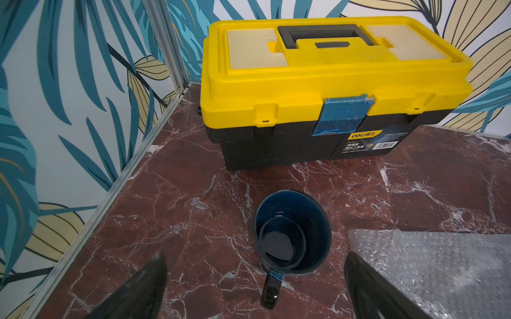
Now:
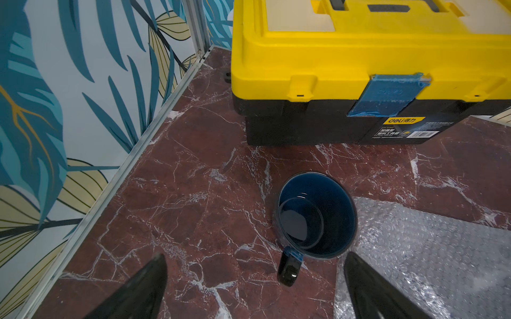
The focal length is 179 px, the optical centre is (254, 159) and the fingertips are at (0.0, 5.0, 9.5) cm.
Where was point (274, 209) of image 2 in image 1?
[253, 232]
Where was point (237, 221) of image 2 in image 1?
[219, 248]
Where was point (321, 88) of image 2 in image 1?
[283, 113]
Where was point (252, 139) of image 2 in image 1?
[230, 165]
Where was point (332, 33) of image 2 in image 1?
[286, 67]
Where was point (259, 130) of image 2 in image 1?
[235, 155]
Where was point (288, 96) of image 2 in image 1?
[255, 122]
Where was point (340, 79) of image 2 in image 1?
[298, 104]
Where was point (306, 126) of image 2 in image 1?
[278, 147]
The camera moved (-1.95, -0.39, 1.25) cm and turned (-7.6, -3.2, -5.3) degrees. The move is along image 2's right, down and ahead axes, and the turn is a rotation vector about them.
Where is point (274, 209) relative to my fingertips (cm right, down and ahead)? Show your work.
In image 1: (253, 232)
Lens distortion: small
With the camera's turn undone = (253, 232) rotated by (7.6, 3.2, 5.3) degrees = (257, 206)
Disparity in x = 257 - 274 = -17 px
Pixels from centre = 257 - 254 = 3 px
Depth = (focal length * move right - pixels from centre * move ahead) / disparity = (179 * (-1.95) - 3 * 1.25) / (-17) = (-349.05 - 3.75) / (-17) = -352.8 / (-17) = 20.8 cm
Right of the camera ~ 2.3 cm
Down from the camera ~ 5.5 cm
From the fingertips = (right, down, depth) - fingertips = (2.3, 5.5, 20.8) - (0.0, 5.0, 9.5) = (2.3, 0.5, 11.3) cm
Between the fingers? no
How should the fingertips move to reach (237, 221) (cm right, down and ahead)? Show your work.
In image 1: (219, 248)
Lens distortion: small, but non-square pixels can throw off triangulation
Estimated depth ~ 27.2 cm
Right of the camera ~ -2.7 cm
Down from the camera ~ 8.9 cm
From the fingertips = (right, down, depth) - fingertips = (-2.7, 8.9, 27.2) - (0.0, 5.0, 9.5) = (-2.7, 3.9, 17.7) cm
Between the fingers? no
